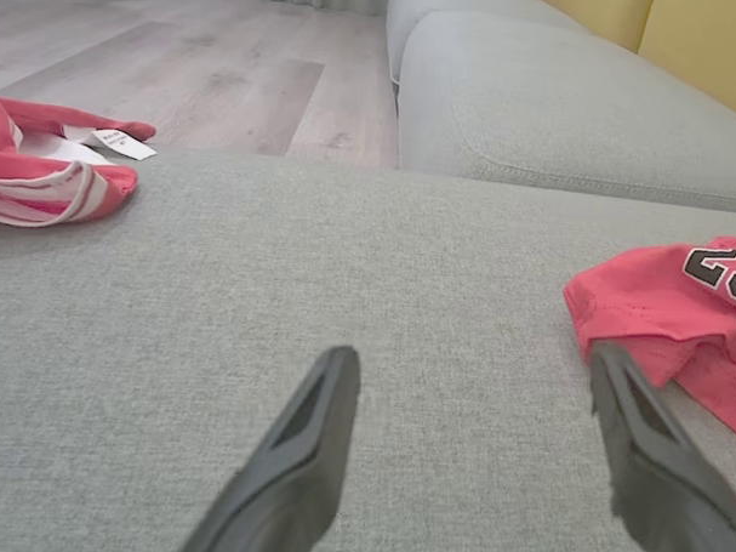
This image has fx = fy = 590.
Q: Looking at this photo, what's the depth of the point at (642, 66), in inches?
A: Approx. 44.0 inches.
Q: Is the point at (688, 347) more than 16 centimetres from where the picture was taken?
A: Yes.
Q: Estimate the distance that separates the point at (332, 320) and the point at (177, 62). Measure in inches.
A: Approx. 81.3 inches.
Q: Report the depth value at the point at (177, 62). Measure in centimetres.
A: Approx. 210.6 centimetres.
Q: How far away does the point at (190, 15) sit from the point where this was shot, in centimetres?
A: Approx. 282.6 centimetres.
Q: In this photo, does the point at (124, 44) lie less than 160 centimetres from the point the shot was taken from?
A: No.
